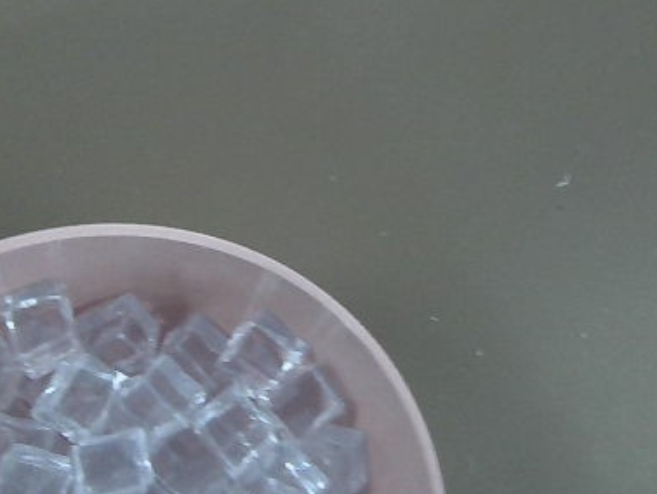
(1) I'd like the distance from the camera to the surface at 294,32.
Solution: The surface at 294,32 sits about 33.8cm away.
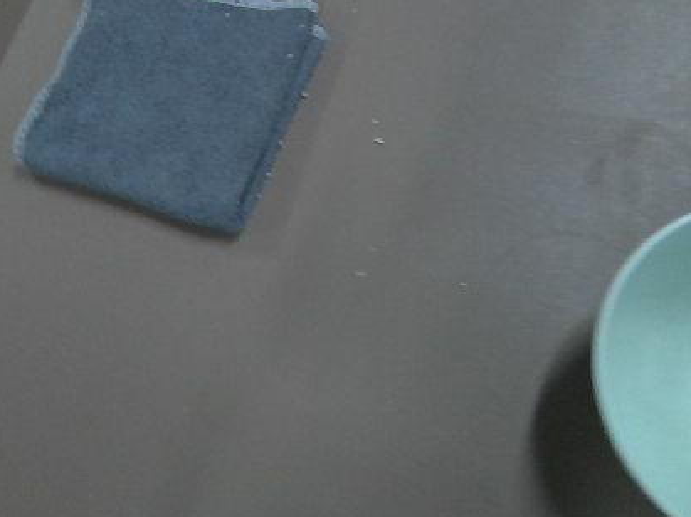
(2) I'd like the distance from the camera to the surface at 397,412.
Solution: The surface at 397,412 sits about 33.2cm away.
